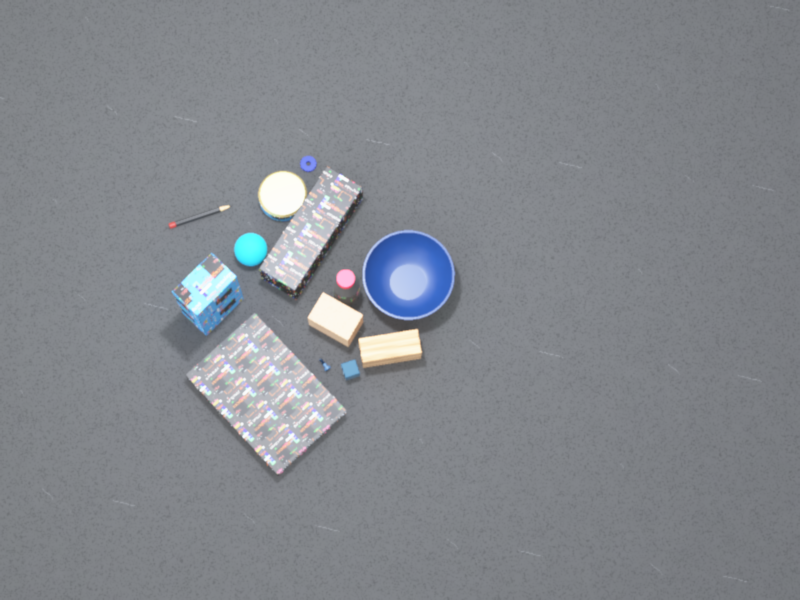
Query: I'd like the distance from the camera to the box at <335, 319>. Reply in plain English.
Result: 2.98 m or so.
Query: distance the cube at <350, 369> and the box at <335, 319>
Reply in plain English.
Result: Around 0.09 m.
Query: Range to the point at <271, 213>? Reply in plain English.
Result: Depth: 3.04 m.
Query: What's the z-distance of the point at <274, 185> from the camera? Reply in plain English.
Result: 3.05 m or so.
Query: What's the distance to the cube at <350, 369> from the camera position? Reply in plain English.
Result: 2.99 m from the camera.
